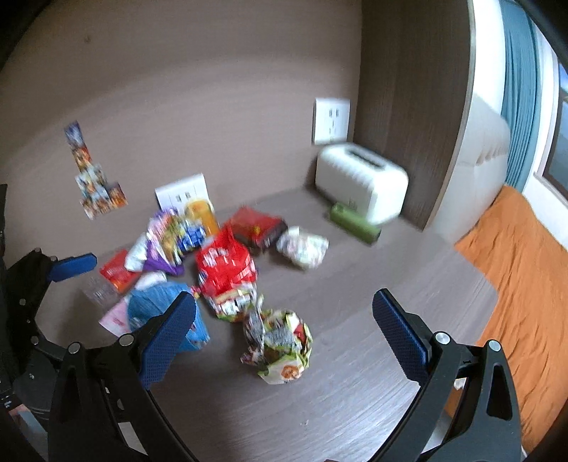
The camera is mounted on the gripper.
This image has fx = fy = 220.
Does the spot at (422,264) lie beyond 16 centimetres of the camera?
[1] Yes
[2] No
[1]
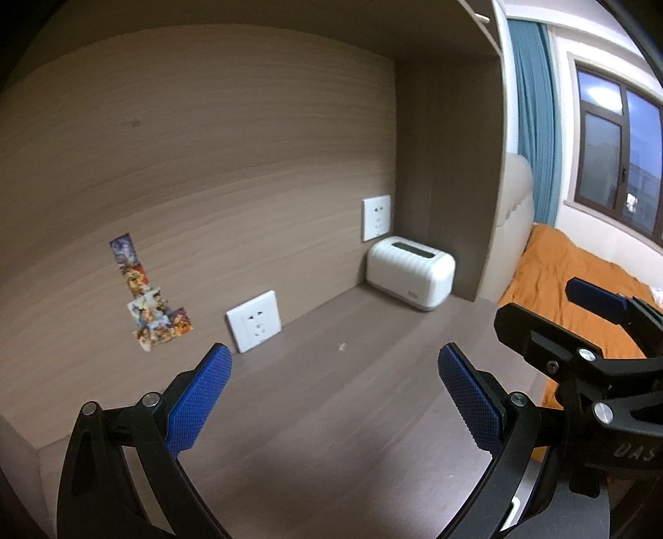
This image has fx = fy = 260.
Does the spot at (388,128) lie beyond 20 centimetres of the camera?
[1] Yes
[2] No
[1]
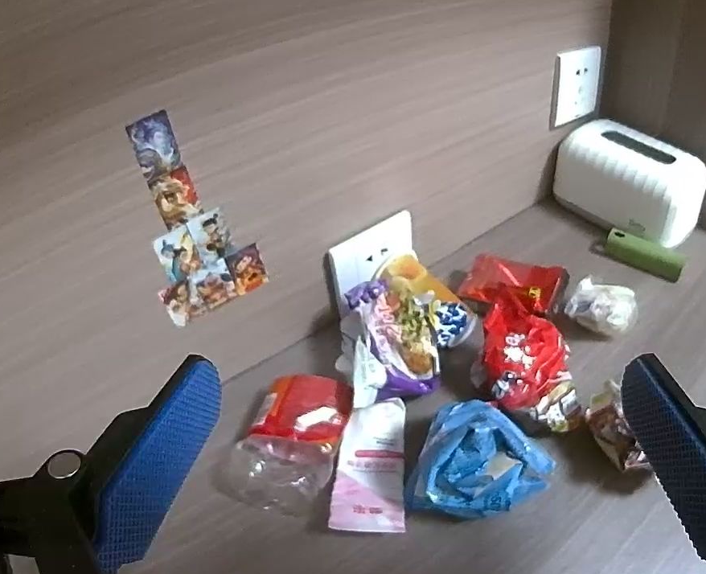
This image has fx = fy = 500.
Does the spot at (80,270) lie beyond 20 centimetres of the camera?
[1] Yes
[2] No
[1]
